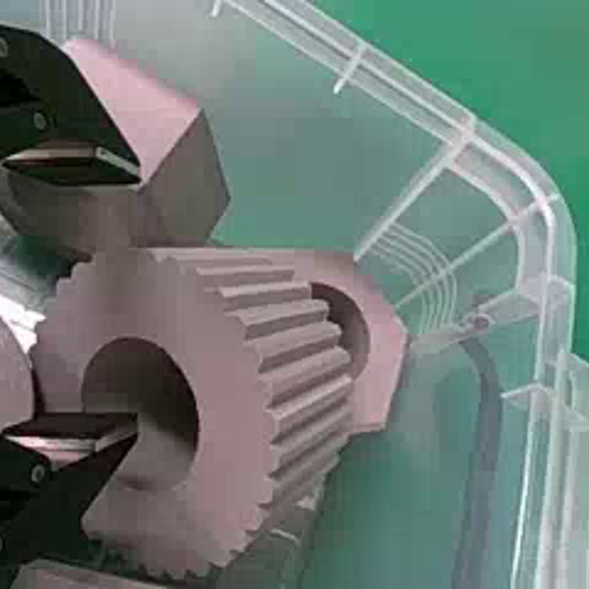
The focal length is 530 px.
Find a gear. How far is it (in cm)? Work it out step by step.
Position in the image: (187, 337)
Edges: (153, 252), (250, 540)
Size in the image = √((250 − 153)² + (540 − 252)²) = 304 px
Real size ≈ 8.9 cm
Depth = focal length × real size ÷ size in the image = 530 × 8.9 ÷ 304 = 15.5 cm
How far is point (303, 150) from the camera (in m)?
0.221
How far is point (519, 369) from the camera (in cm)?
17.3
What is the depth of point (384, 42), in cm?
43.3
